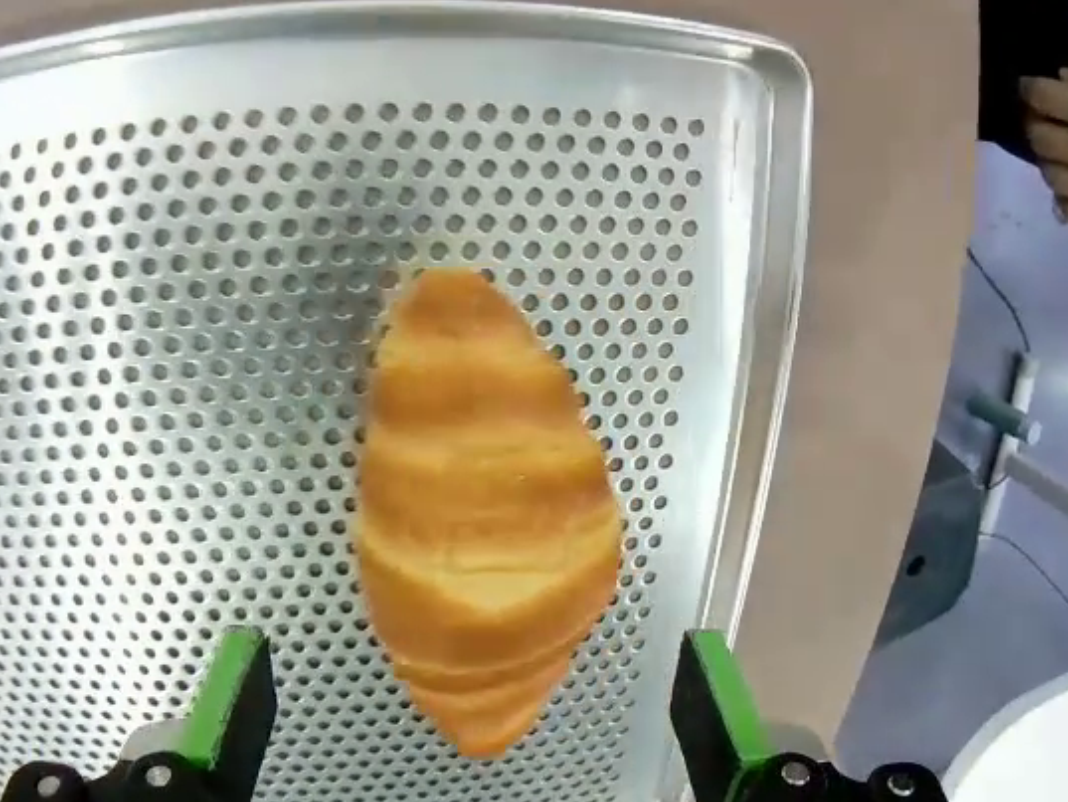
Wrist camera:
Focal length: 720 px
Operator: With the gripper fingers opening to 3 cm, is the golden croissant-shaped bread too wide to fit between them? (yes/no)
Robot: yes
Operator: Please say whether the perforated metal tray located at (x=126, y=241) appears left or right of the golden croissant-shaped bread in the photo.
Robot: left
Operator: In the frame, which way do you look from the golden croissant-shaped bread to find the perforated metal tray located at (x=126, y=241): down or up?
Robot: up
